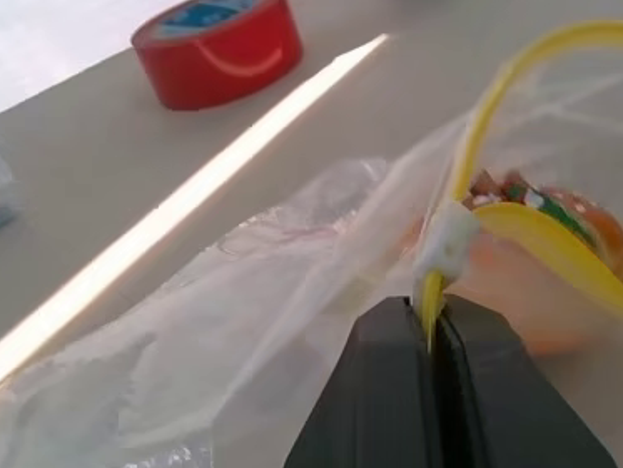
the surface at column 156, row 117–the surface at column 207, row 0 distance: 9.9 cm
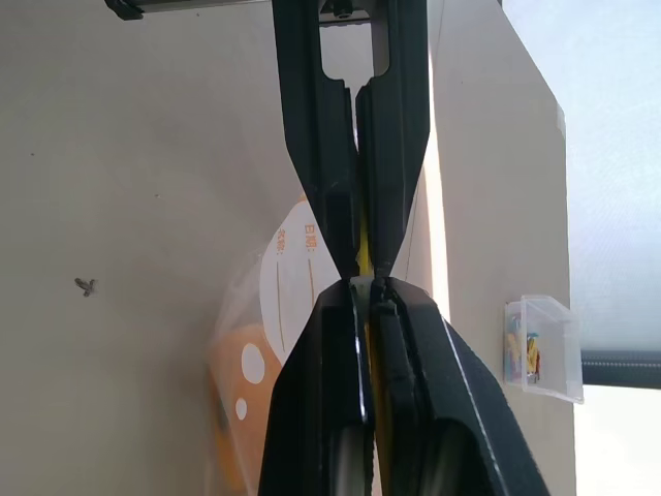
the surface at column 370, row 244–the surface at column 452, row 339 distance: 3.3 cm
